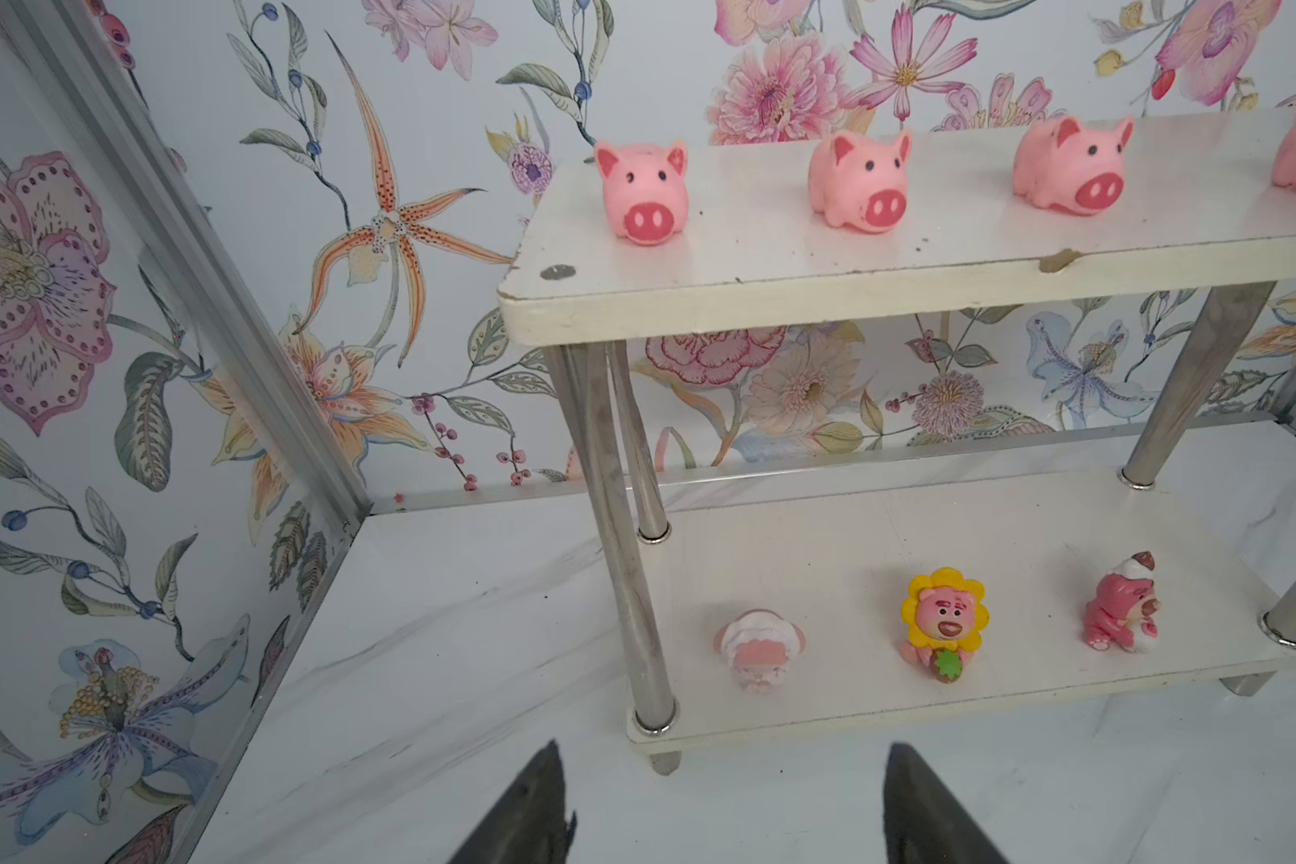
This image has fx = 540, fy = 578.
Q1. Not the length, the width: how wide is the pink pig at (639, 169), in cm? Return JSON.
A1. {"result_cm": 2.9}

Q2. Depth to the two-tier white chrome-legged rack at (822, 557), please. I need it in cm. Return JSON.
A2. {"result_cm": 45.9}

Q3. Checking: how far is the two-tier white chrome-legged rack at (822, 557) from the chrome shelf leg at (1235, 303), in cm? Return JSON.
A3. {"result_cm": 34.8}

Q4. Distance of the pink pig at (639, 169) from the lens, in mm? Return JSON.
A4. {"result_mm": 189}

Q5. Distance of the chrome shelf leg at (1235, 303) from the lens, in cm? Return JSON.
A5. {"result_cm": 39.3}

